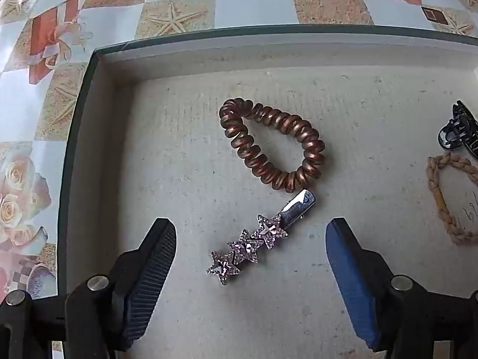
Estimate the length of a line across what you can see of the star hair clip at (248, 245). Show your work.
Real size ≈ 6.1 cm
Endpoints: (213, 273), (314, 195)
Size in the image = √((314 − 213)² + (273 − 195)²) = 128 px
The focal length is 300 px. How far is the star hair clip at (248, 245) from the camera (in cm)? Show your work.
Depth = focal length × real size / size in the image = 300 × 6.1 / 128 = 14.3 cm
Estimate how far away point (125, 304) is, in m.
0.067
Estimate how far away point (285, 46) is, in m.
0.172
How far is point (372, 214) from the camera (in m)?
0.147
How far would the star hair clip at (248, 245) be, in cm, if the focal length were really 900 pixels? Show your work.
Depth = focal length × real size / size in the image = 900 × 6.1 / 128 = 42.9 cm
